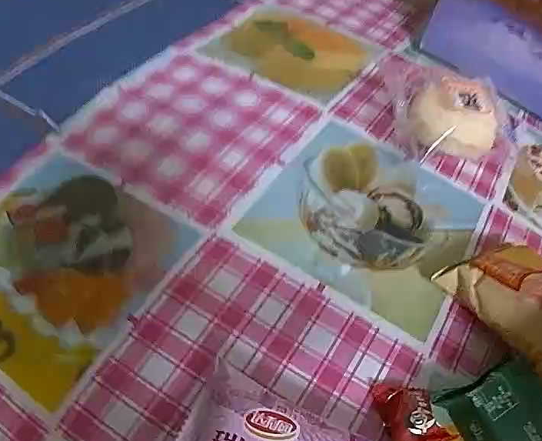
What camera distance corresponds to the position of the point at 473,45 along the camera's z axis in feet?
1.204

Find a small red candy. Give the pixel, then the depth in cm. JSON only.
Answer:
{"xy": [409, 414], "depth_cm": 17.4}

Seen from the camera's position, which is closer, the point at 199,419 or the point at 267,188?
the point at 199,419

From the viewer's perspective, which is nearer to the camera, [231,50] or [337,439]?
[337,439]

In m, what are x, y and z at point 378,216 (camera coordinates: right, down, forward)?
(0.060, -0.003, 0.263)

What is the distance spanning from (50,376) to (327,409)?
4.94 inches

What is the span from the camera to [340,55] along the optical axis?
370 millimetres

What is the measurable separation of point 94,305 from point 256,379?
0.279ft

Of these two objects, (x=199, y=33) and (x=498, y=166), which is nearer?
(x=498, y=166)

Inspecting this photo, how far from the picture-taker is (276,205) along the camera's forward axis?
259 millimetres

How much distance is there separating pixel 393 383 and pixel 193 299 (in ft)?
0.334

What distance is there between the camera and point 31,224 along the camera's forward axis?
0.778ft

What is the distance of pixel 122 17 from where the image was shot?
15.14 inches

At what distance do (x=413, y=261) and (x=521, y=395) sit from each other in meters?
0.094

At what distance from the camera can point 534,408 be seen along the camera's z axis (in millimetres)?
174

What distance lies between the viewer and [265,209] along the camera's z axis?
257mm

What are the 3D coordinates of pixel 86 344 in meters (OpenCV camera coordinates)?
(-0.085, 0.053, 0.198)

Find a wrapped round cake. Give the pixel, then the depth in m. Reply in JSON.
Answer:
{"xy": [450, 109], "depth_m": 0.274}

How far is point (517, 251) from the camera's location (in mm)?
221
